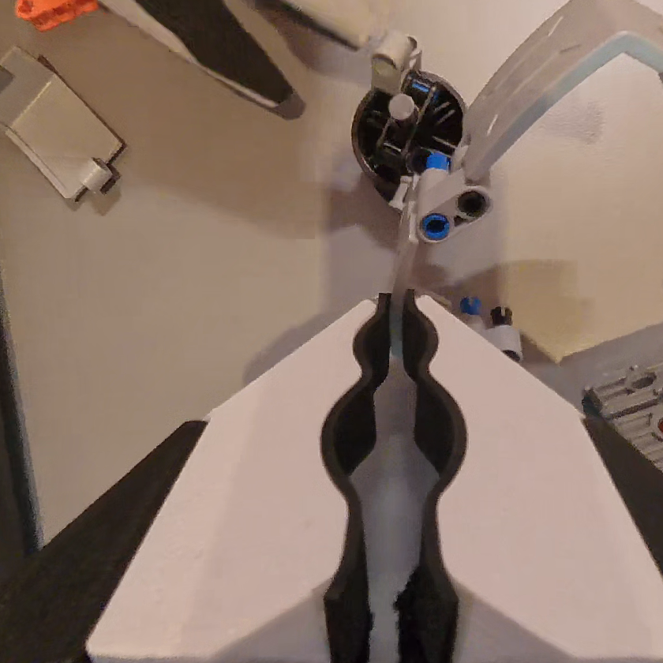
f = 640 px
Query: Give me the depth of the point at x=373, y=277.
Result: 0.182m
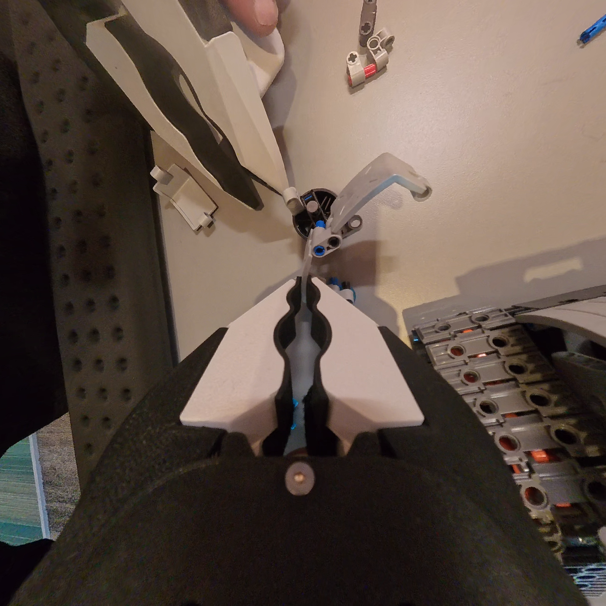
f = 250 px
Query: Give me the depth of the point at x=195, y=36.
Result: 0.089m
